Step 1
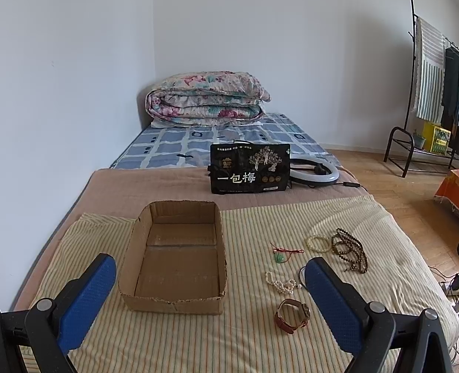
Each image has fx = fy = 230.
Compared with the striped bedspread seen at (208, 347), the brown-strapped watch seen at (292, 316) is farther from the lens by 0.05 m.
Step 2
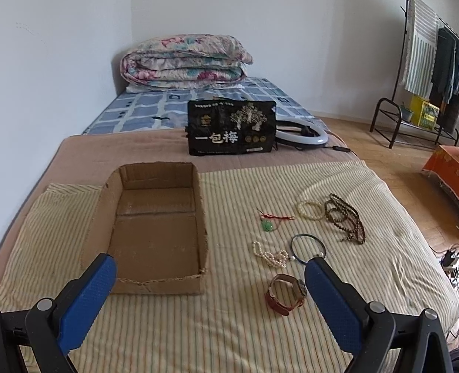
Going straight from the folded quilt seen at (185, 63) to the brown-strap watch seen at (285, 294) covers 1.22 m.
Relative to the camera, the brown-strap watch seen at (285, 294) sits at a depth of 0.31 m.
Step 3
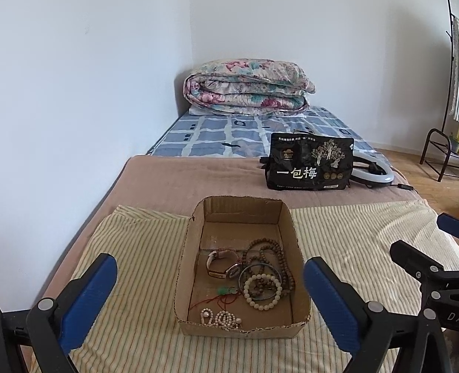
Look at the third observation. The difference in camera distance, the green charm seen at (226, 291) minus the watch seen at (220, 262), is -0.05 m.
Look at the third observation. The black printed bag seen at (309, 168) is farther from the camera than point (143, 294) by 0.25 m.
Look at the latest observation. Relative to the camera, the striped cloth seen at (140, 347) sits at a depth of 0.24 m.
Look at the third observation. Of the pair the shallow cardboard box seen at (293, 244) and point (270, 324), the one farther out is the shallow cardboard box seen at (293, 244).
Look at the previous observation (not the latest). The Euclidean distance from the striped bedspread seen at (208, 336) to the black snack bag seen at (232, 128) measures 0.48 m.
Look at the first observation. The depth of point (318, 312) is 0.34 m.
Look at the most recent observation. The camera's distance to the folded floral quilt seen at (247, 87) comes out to 1.19 m.
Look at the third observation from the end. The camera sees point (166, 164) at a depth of 0.86 m.
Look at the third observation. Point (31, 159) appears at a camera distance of 0.29 m.
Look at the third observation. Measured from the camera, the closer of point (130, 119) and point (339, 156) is point (339, 156).
